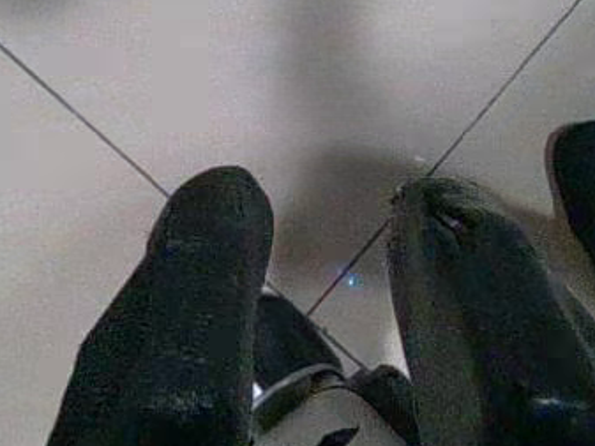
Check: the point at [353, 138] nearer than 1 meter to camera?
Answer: Yes
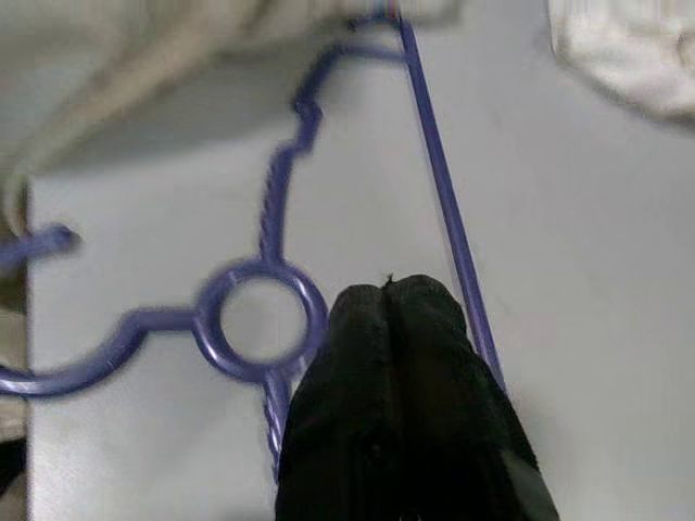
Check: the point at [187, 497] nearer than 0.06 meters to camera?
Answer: No
